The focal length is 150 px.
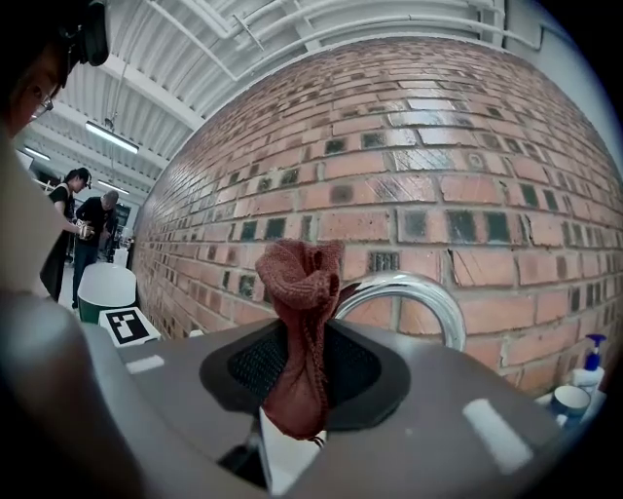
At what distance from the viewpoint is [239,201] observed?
36.5cm

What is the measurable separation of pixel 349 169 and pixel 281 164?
6.90 inches

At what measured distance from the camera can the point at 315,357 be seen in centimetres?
9.0

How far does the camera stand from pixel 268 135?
1.299 feet

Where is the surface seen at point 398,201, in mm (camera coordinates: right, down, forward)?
(135, -70, 201)

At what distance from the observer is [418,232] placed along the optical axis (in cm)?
18.1

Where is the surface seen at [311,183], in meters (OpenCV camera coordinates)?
(0.002, -0.124, 0.276)

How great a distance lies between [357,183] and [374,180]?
1.12 inches

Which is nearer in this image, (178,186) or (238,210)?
(238,210)

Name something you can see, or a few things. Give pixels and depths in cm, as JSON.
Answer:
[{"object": "faucet", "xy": [414, 293], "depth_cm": 10.2}, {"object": "cloth", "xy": [305, 332], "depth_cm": 9.4}]

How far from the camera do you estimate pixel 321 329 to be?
9.4cm

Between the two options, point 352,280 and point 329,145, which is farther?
point 329,145

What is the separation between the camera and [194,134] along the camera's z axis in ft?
3.918

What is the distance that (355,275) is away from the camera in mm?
207

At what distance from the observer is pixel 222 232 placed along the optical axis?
0.369 meters

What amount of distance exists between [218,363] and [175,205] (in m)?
1.053

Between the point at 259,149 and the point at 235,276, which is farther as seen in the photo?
the point at 259,149

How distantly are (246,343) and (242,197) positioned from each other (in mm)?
381
